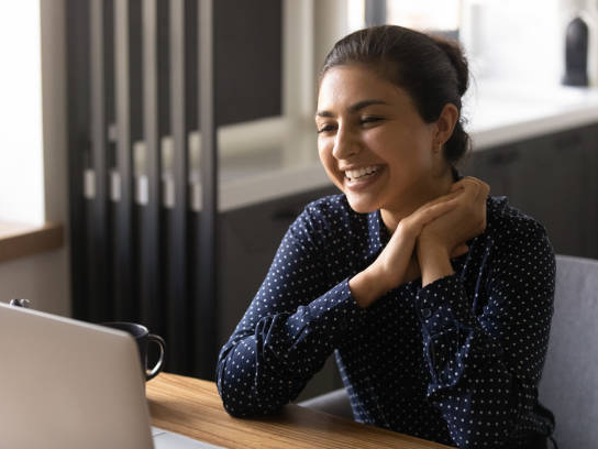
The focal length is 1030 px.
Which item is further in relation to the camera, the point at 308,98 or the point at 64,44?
the point at 308,98

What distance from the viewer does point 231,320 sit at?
2.41 metres

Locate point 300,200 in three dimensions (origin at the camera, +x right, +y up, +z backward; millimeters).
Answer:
(4, 58, -2521)

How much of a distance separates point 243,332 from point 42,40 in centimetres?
110

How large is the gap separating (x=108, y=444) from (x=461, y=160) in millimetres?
793

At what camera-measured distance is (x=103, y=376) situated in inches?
39.7

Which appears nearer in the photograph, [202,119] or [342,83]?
[342,83]

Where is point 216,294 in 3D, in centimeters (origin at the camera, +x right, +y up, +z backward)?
(-18, -15, -228)

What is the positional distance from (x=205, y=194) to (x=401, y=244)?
34.2 inches

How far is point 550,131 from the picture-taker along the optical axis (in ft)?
11.4

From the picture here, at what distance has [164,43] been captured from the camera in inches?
95.7

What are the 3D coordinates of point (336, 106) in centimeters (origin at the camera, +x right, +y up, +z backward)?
(5, 17, -145)

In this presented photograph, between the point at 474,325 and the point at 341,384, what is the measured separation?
135cm

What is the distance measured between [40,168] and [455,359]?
132 cm

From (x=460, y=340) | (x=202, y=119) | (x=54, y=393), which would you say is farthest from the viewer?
(x=202, y=119)

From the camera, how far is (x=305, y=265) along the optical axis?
1.55 meters

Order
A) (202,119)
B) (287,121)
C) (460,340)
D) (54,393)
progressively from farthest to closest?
(287,121) > (202,119) > (460,340) > (54,393)

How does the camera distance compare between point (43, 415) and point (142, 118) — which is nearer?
point (43, 415)

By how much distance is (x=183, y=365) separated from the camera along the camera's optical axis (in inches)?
93.4

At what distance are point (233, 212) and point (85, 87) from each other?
0.46 meters

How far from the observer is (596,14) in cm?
430

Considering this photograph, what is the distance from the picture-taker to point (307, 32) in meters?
3.16

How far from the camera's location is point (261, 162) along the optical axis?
2.61 meters
